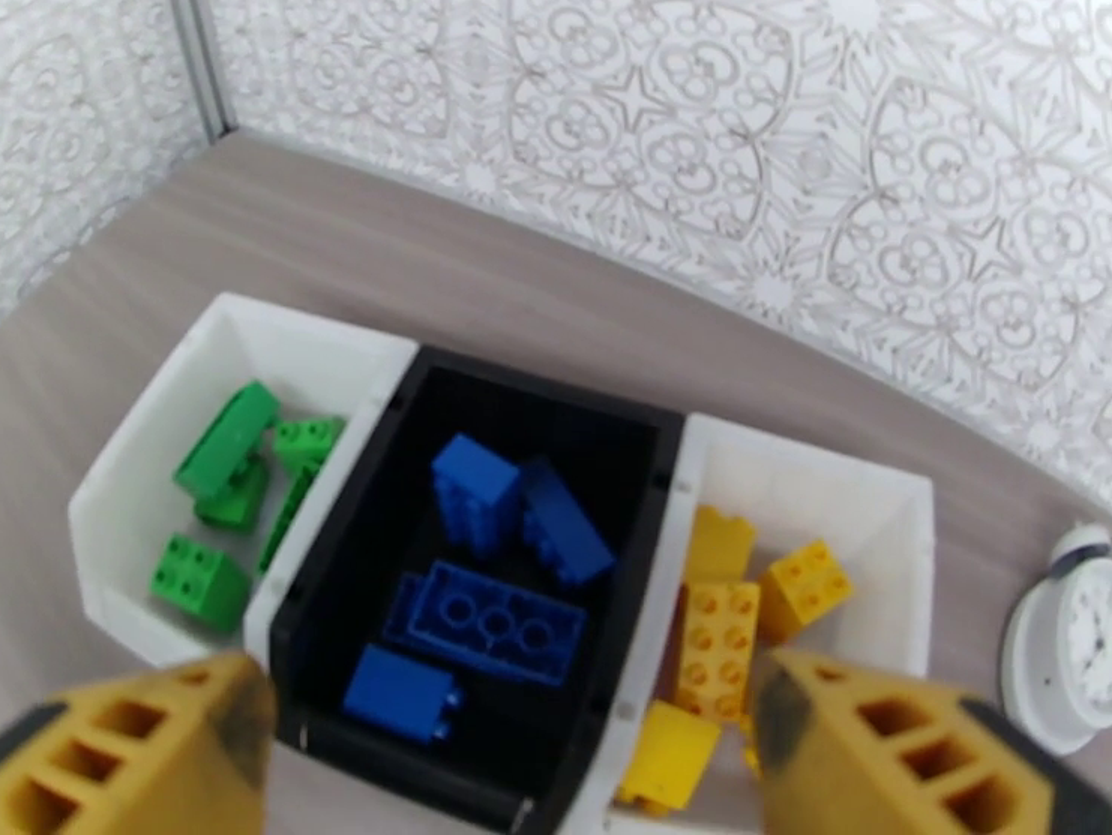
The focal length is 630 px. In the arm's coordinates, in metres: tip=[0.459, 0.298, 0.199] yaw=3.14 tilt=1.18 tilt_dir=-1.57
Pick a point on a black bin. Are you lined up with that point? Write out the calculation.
Black bin: at (537, 386)
Going straight down, the gripper lands at: (536, 777)
Error right in the image ≈ 0.004 m
Error up in the image ≈ 0.149 m
Image right, in the arm's axes = (cos(yaw), sin(yaw)) = (cos(3.14), sin(3.14)) = (-1.000, 0.002)
Image up, in the arm's axes = (-sin(yaw), cos(yaw)) = (-0.002, -1.000)
Move = error right × image right + error up × image up = 0.004 × (-1.000, 0.002) + 0.149 × (-0.002, -1.000) = (-0.004, -0.149) m
New position = tip + move = (0.459, 0.298) + (-0.004, -0.149) = (0.455, 0.149) m
Length of the move = √((-0.004)² + (-0.149)²) = 0.149 m
Lined up (within 0.02 m)? 0.149 ≥ 0.02, so no
